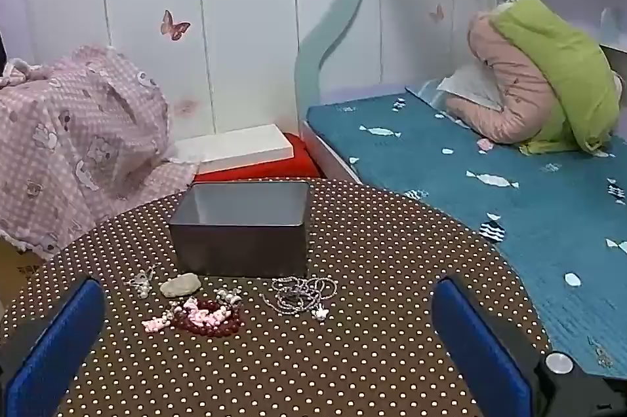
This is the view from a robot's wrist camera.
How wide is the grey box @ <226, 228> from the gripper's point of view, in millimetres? 143 mm
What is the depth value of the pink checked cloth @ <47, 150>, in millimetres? 895 mm
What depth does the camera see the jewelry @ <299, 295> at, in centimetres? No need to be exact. 39 cm
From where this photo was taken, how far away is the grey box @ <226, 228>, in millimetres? 399 mm
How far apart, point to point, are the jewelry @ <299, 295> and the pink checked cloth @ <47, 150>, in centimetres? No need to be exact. 78 cm
